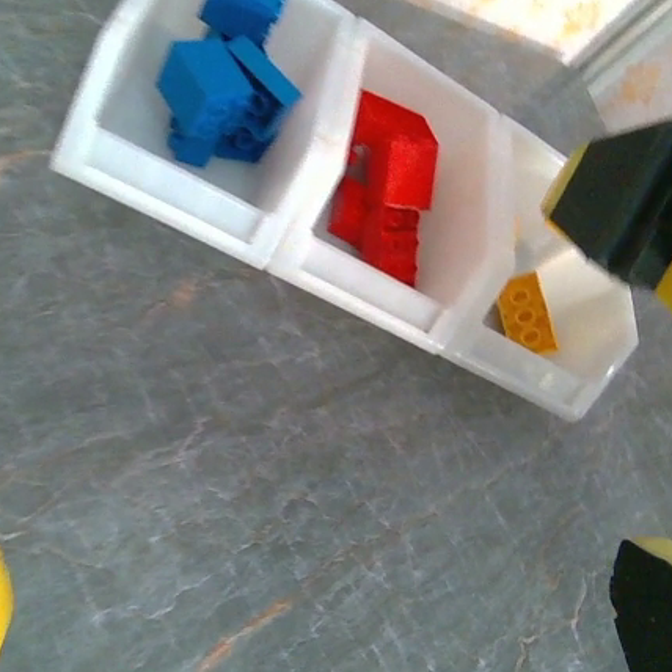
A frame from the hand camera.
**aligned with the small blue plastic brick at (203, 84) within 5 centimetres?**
no

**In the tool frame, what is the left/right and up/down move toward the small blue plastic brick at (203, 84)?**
Go 0.05 metres left and 0.05 metres up.

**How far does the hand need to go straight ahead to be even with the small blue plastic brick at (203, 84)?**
0.28 metres more.

